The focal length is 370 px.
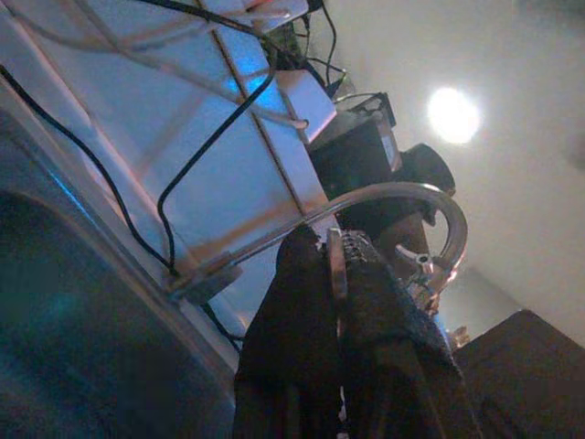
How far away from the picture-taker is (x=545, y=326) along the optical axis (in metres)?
0.560

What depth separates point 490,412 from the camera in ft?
1.633

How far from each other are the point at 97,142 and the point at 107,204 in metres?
0.067

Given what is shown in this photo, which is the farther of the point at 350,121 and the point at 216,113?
the point at 350,121

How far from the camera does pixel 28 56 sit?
1.113 feet

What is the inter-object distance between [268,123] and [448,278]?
0.827ft

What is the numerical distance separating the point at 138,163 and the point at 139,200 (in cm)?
4.3

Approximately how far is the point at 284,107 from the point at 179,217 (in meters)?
0.187

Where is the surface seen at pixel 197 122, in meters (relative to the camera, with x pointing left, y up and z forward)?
(0.111, 0.111, 0.419)

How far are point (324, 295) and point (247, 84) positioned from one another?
1.215 ft

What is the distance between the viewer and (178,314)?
437 millimetres

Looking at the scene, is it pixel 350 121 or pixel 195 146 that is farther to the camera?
pixel 350 121

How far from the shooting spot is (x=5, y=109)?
30.5 centimetres

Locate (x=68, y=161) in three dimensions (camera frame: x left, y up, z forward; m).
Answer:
(0.228, 0.058, 0.365)

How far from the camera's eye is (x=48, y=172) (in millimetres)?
317

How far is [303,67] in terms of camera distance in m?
0.408

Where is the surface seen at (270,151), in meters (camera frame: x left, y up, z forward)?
(0.032, 0.085, 0.461)

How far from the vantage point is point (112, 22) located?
35.5 centimetres

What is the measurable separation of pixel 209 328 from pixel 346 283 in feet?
1.527

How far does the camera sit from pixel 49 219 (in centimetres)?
31.0
